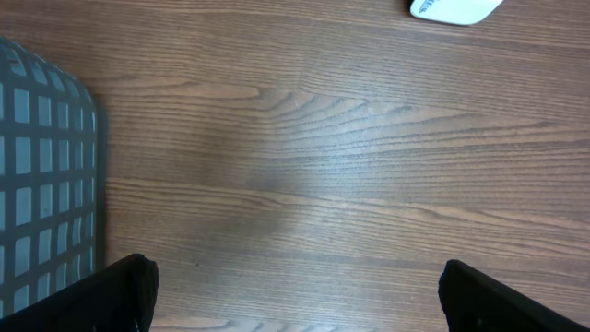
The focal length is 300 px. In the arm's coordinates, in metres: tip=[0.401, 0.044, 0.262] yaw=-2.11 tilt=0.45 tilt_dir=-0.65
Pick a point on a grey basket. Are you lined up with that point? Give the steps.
Grey basket: at (50, 180)
Going straight down, the gripper lands at: (283, 192)
Offset right in the image ≈ -0.188 m
Offset up in the image ≈ 0.019 m
Image right, in the arm's axes = (cos(yaw), sin(yaw)) = (cos(-2.11), sin(-2.11)) = (-0.513, -0.858)
Image up, in the arm's axes = (-sin(yaw), cos(yaw)) = (0.858, -0.513)
Move = offset right × image right + offset up × image up = -0.188 × (-0.513, -0.858) + 0.019 × (0.858, -0.513) = (0.113, 0.152) m
Target = tip + move = (0.401, 0.044) + (0.113, 0.152) = (0.514, 0.196) m
Length of the move = √(0.113² + 0.152²) = 0.189 m
Lined up (within 0.02 m)? 0.189 ≥ 0.02, so no
